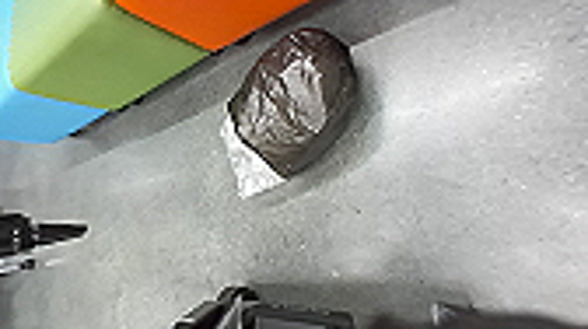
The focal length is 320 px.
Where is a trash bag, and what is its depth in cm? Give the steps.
Pixel: (292, 103)
Endpoints: (252, 150), (345, 46)
Size in pixels = √((345 − 252)² + (150 − 46)²) = 140 px
Real size ≈ 31.3 cm
Depth = focal length × real size ÷ size in pixels = 320 × 31.3 ÷ 140 = 71.5 cm
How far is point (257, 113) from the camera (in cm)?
71.5
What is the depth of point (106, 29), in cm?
80.7
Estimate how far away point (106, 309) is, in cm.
140.7
